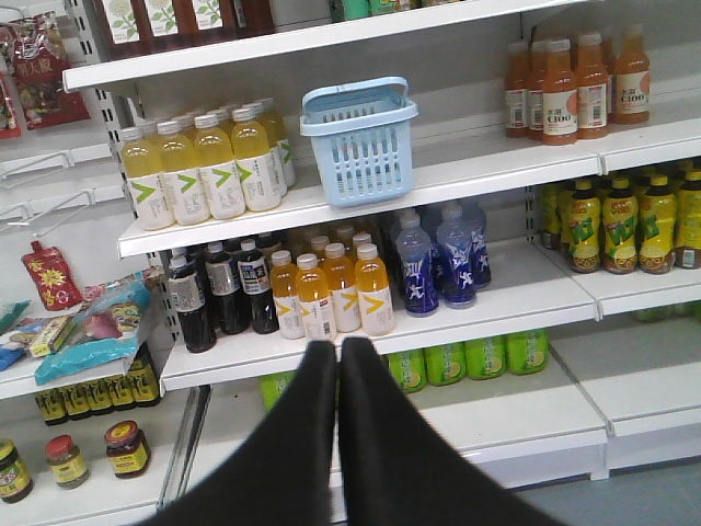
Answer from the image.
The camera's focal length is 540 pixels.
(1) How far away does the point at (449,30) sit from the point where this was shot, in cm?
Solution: 121.6 centimetres.
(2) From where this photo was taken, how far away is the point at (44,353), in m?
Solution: 1.097 metres.
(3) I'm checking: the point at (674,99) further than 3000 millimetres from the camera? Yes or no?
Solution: No.
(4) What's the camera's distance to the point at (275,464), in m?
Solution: 0.071 metres.
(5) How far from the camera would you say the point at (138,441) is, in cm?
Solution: 117.9 centimetres.
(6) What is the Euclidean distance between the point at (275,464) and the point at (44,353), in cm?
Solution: 119.7 centimetres.
